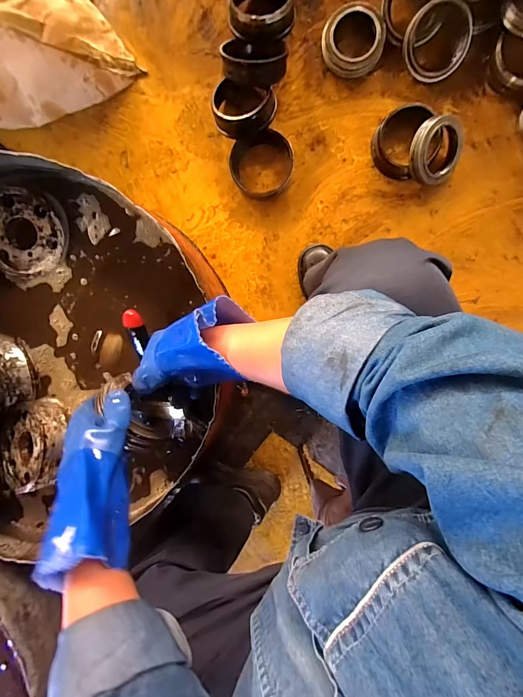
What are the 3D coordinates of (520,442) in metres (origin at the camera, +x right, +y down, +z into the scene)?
(0.118, 0.043, 0.155)

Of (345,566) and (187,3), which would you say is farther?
(187,3)

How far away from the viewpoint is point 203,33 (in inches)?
26.27

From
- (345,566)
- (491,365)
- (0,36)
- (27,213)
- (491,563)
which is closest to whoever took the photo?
(491,563)

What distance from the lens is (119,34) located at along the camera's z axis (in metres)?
0.675

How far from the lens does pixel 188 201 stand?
28.56 inches

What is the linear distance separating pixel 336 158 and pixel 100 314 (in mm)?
544

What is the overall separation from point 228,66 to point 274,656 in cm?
80.7

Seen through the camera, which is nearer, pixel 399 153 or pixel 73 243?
pixel 73 243

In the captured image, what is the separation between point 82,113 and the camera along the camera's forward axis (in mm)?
708

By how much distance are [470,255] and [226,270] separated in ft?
1.622

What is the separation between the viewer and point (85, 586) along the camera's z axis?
325 millimetres

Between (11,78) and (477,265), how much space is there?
940 mm

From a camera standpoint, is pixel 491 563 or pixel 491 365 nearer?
pixel 491 563

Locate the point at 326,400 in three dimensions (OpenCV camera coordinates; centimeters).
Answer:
(4.7, 3.7, 24.6)

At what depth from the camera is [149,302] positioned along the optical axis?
0.489 meters

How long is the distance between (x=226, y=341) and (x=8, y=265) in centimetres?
37.6

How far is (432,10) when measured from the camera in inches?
23.68

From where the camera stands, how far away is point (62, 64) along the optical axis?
2.012 ft

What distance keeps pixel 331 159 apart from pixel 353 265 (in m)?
0.504

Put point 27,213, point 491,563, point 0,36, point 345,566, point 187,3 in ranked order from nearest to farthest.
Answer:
point 491,563, point 345,566, point 27,213, point 0,36, point 187,3

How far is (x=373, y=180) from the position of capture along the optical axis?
69.0 centimetres

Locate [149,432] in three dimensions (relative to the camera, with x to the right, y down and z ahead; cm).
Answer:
(-15.1, 11.3, 46.0)
